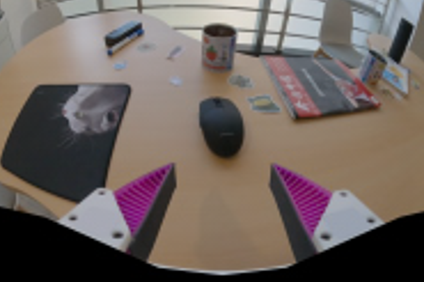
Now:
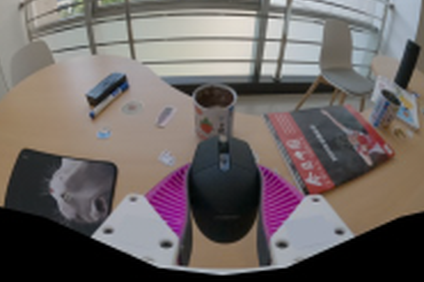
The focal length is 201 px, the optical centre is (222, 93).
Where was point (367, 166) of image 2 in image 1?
[353, 107]
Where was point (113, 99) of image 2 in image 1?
[129, 41]
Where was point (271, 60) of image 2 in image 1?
[274, 32]
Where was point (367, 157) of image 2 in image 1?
[353, 100]
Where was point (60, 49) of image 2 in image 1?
[69, 15]
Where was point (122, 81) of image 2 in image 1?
[138, 27]
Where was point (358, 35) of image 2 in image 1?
[360, 17]
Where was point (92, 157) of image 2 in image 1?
[109, 81]
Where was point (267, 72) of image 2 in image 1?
[269, 42]
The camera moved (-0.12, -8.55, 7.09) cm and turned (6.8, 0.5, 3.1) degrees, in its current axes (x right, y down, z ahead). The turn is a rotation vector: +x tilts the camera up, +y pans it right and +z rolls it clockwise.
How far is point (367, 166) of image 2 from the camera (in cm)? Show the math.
In image 1: (353, 107)
Lens distortion: too large to triangulate
Estimated depth ≈ 29.9 cm
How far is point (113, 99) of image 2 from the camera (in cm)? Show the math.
In image 1: (129, 41)
Lens distortion: too large to triangulate
Estimated depth ≈ 44.6 cm
